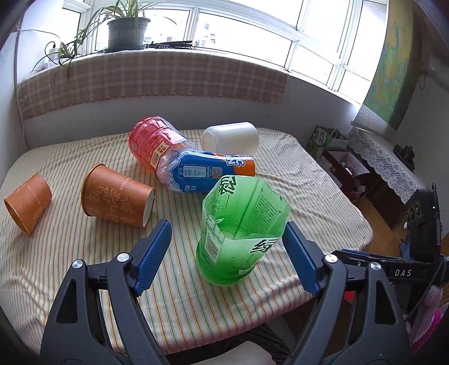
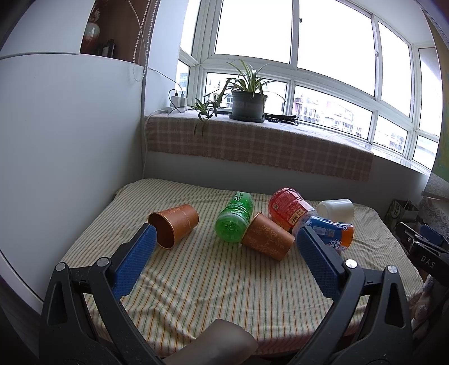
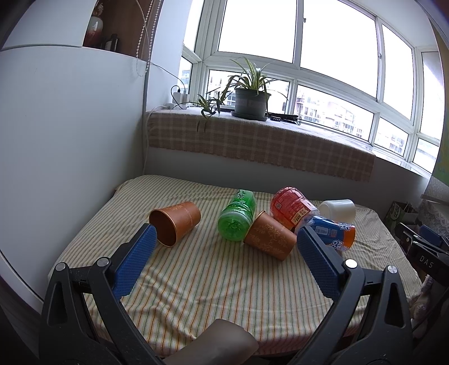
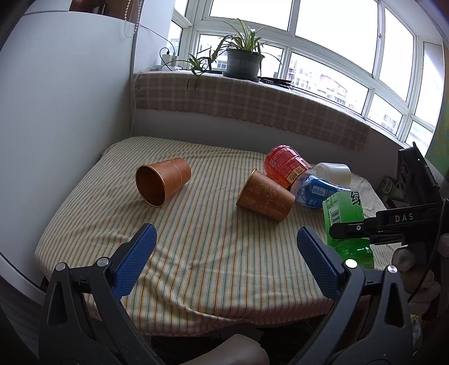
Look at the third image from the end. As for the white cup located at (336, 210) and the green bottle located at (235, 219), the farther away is the white cup.
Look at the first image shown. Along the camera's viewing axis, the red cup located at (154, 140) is 229 millimetres out.
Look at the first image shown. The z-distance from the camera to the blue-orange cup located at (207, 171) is 230 millimetres.
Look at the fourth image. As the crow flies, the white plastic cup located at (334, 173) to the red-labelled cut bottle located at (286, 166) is 135 millimetres.
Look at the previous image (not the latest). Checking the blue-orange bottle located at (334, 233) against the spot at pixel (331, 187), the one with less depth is the blue-orange bottle located at (334, 233).
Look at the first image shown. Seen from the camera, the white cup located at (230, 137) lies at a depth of 296 millimetres.
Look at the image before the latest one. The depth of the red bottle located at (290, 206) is 340 millimetres.
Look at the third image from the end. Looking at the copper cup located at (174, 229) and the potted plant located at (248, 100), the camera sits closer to the copper cup.
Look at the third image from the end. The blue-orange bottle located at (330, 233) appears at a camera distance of 287 millimetres.
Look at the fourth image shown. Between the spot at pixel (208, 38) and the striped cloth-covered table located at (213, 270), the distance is 1354 millimetres.
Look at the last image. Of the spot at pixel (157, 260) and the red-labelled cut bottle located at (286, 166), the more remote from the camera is the red-labelled cut bottle located at (286, 166).
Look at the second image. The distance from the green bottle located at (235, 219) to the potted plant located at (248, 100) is 469 millimetres.
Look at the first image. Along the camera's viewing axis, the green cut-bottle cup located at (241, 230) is 156 millimetres out.
